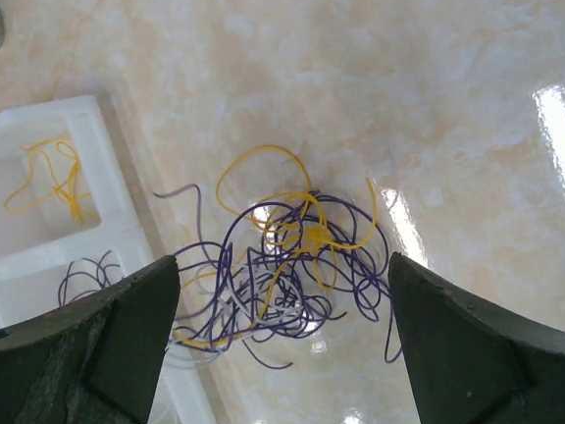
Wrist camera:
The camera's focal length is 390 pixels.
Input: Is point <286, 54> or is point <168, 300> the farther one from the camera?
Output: point <286, 54>
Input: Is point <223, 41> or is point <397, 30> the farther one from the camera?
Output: point <223, 41>
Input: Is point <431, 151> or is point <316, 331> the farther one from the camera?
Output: point <316, 331>
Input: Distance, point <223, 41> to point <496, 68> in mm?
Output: 194 mm
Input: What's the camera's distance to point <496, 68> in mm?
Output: 223 mm
